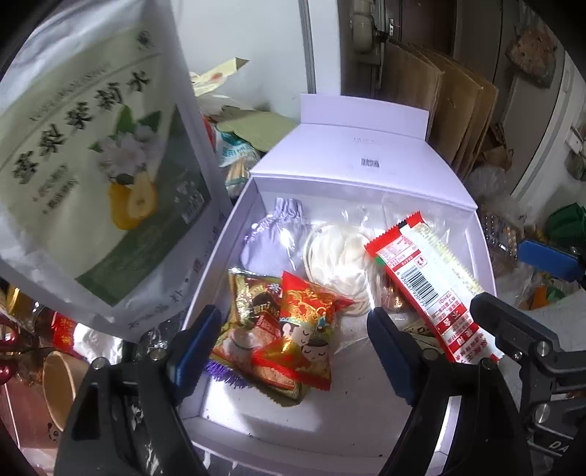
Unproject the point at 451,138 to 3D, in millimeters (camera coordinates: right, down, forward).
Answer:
(314, -214, 321)

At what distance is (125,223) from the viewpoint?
11.6cm

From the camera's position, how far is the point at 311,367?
122 millimetres

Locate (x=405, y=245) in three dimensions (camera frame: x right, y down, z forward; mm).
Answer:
(86, -2, 155)

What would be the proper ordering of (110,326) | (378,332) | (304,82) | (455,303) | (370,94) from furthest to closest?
(370,94)
(304,82)
(110,326)
(455,303)
(378,332)

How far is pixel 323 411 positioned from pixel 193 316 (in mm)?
120

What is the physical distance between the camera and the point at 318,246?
17.7 centimetres

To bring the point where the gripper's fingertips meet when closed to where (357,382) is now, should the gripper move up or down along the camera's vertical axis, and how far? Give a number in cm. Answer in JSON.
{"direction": "down", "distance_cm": 7.0}

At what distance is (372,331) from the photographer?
0.104m

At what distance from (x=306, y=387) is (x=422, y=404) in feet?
0.367

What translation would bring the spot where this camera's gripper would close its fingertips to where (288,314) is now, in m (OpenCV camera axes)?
(-0.002, 0.005, 0.001)

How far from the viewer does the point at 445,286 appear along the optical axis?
0.129 metres

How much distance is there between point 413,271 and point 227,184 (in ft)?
0.638

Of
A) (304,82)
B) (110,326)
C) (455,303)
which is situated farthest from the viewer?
(304,82)

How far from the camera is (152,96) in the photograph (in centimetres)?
9.4

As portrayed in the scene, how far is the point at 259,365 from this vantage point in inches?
5.09

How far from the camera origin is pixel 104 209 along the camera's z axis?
0.099 m

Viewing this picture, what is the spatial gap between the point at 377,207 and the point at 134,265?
0.207 m

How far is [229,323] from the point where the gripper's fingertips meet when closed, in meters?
0.053

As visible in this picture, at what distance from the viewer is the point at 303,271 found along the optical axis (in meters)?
0.178

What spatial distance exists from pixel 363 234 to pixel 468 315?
11.0 centimetres

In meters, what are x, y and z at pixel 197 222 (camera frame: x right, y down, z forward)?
(-0.080, -0.022, 0.179)

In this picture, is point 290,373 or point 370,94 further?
point 370,94

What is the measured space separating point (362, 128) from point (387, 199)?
21.7cm

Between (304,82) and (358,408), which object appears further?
(304,82)

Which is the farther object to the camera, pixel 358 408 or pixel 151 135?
pixel 358 408

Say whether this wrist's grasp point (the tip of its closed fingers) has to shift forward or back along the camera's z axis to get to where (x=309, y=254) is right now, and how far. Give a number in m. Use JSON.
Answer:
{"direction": "forward", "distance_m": 0.047}
